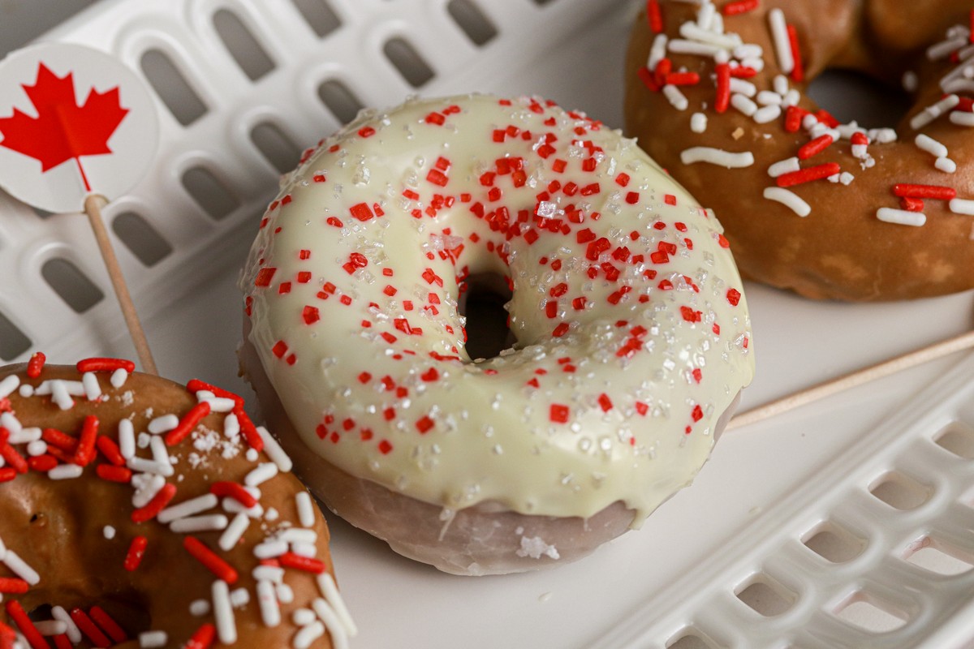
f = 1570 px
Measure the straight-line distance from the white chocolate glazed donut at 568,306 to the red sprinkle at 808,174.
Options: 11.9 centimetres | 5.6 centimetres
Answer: 5.6 centimetres
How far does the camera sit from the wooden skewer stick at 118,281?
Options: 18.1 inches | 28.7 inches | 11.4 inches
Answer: 11.4 inches
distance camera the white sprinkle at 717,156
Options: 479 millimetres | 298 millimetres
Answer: 298 millimetres
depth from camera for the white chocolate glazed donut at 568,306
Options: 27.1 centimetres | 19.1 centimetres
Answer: 27.1 centimetres
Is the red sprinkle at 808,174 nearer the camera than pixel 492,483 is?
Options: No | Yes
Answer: No
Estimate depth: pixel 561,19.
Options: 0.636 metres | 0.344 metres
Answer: 0.344 metres
